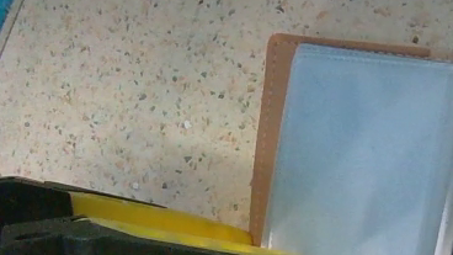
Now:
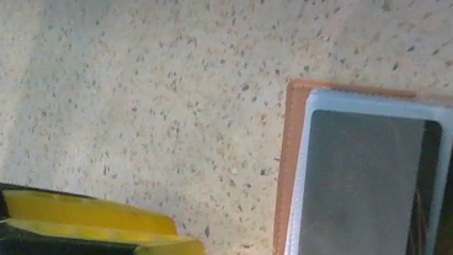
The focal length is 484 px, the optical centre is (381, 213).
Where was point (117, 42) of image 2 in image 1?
[5, 52]
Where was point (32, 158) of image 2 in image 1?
out of view
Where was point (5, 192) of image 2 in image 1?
moved
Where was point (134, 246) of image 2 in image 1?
moved
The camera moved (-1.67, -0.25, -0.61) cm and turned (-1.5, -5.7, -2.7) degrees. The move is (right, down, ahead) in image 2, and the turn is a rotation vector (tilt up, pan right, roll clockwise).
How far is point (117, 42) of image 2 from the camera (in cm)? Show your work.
Same point in image 1: (5, 52)
Lens distortion: too large to triangulate
Depth ≈ 27.2 cm
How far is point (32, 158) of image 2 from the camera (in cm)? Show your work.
Same point in image 1: out of view, so can't triangulate
Depth ≈ 34.0 cm
